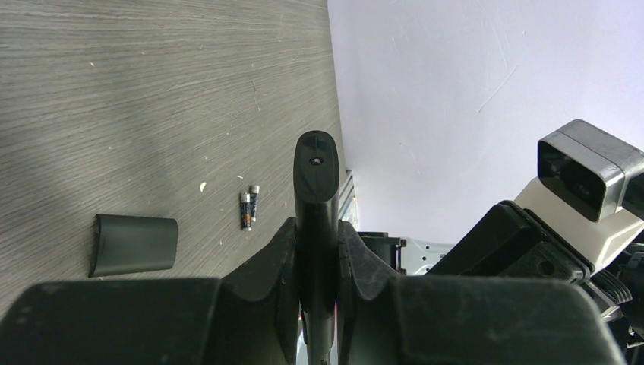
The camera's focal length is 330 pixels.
Input: The spot at pixel (376, 197) vs the spot at pixel (181, 125): is the first one farther from the camera?
Output: Yep
Input: What distance separates the spot at pixel (493, 267) from the camera? Don't use digits.
Output: Nineteen centimetres
Input: I want to know how far the spot at pixel (423, 180) is from the camera. Don't use digits.
Output: Eighty centimetres
Input: what is distance of the spot at pixel (140, 307) to the camera
Don't use digits.
Output: Three centimetres
Input: Let me know the depth of the spot at pixel (434, 240). Don't use digits.
Output: Eighty-six centimetres
